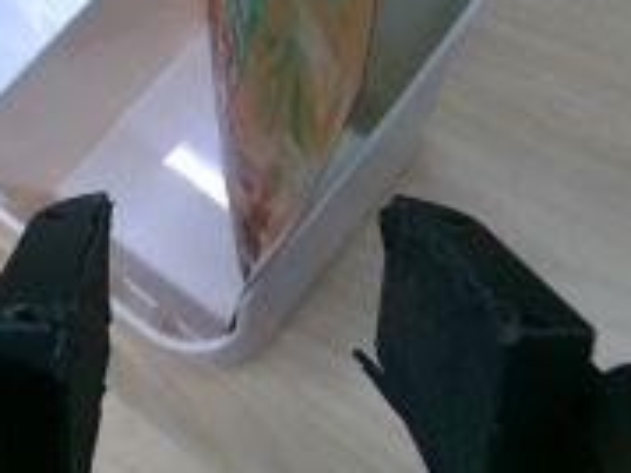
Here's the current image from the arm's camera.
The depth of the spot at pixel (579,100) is 12 in.
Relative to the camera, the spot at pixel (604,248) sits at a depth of 11 in.
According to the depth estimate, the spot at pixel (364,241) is 11 in from the camera.
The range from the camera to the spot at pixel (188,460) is 10 in.
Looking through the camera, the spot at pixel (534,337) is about 3 in away.
